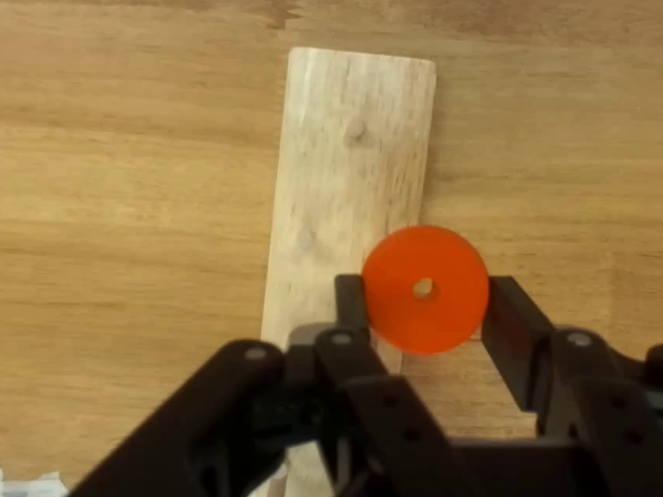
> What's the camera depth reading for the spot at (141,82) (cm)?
21.5 centimeters
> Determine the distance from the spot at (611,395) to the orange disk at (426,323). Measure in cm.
6.7 centimeters
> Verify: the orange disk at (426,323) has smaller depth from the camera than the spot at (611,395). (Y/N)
N
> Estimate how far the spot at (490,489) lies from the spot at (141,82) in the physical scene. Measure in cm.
18.8 centimeters
